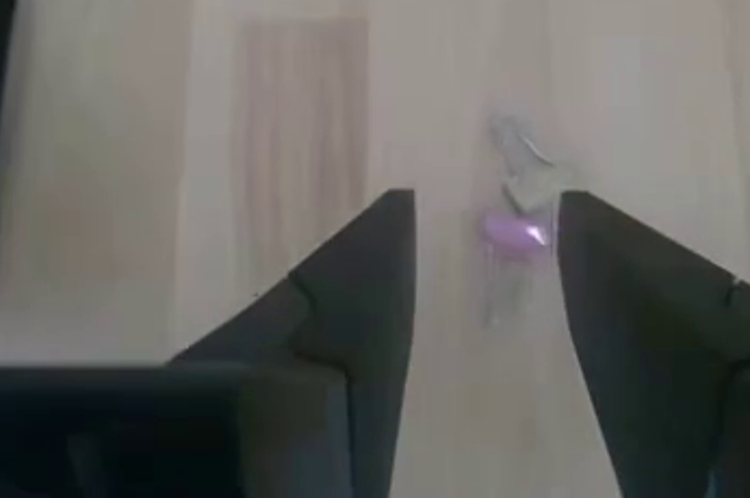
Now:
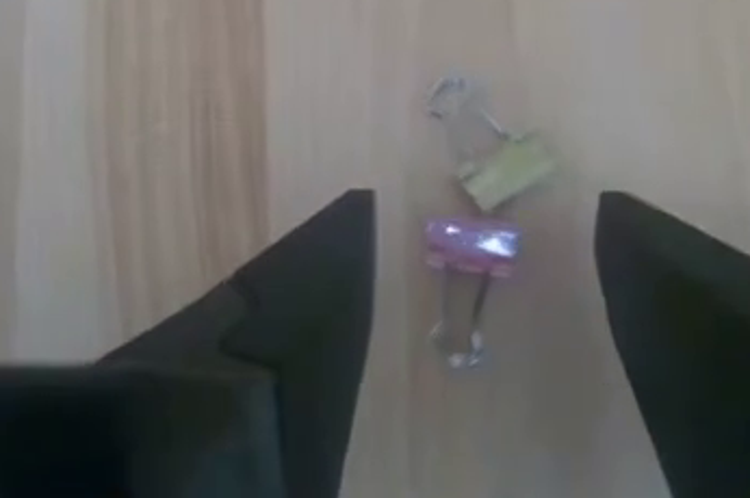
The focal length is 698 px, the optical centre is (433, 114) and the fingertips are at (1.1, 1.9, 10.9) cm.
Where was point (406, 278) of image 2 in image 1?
[465, 258]
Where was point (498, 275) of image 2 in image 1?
[531, 260]
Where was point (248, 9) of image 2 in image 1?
[357, 52]
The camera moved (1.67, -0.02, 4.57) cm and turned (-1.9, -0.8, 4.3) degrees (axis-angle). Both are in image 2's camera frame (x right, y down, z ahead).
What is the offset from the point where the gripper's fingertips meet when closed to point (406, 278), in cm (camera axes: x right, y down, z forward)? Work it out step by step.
In image 1: (465, 258)
Lens distortion: small
With the camera's turn undone = (465, 258) rotated by (1.9, 0.8, -4.3) degrees = (484, 231)
Disparity in x = 484 - 406 = 78 px
Pixels from centre = 484 - 433 = 51 px
Depth = (focal length · move right - pixels from centre · move ahead) / disparity = (698 · 1.67 - 51 · 4.57) / 78 = (1165.66 - 233.07) / 78 = 932.59 / 78 = 12.0 cm
Right of the camera = (x - centre x) · depth / focal length = (406 - 433) · 12.0 / 698 = -0.5 cm
Down from the camera = (y - centre y) · depth / focal length = (278 - 114) · 12.0 / 698 = 2.8 cm
Offset = (right, down, depth) - fingertips = (-0.5, 2.8, 12.0) - (1.1, 1.9, 10.9) = (-1.6, 0.9, 1.1) cm
Between the fingers? maybe
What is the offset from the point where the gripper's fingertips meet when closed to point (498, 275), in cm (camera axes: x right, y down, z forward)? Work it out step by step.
In image 1: (531, 260)
Lens distortion: small
With the camera's turn undone = (531, 260) rotated by (1.9, 0.8, -4.3) degrees = (550, 228)
Disparity in x = 550 - 498 = 52 px
Pixels from centre = 550 - 433 = 117 px
Depth = (focal length · move right - pixels from centre · move ahead) / disparity = (698 · 1.67 - 117 · 4.57) / 52 = (1165.66 - 534.69) / 52 = 630.97 / 52 = 12.1 cm
Right of the camera = (x - centre x) · depth / focal length = (498 - 433) · 12.1 / 698 = 1.1 cm
Down from the camera = (y - centre y) · depth / focal length = (275 - 114) · 12.1 / 698 = 2.8 cm
Offset = (right, down, depth) - fingertips = (1.1, 2.8, 12.1) - (1.1, 1.9, 10.9) = (0.0, 0.9, 1.2) cm
Between the fingers? maybe
